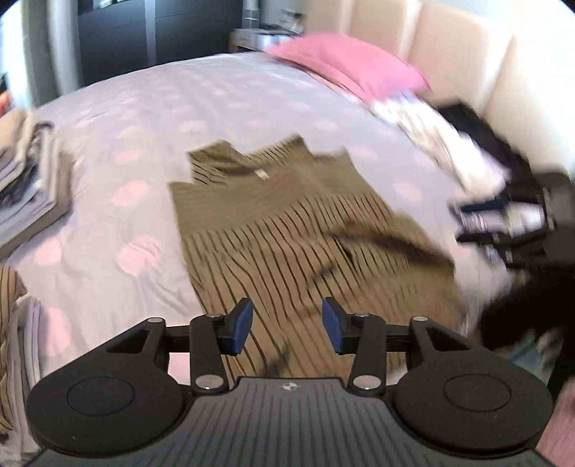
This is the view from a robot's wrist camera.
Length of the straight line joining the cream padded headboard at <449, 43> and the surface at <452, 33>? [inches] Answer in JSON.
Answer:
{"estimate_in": 2.0}
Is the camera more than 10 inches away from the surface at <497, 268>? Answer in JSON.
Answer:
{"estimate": true}
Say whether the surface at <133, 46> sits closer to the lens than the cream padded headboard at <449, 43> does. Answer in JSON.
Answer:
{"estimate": false}
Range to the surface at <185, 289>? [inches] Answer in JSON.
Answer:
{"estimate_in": 11.7}
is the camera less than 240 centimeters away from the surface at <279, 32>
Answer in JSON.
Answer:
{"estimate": true}
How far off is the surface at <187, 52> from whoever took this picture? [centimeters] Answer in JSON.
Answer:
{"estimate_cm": 160.2}
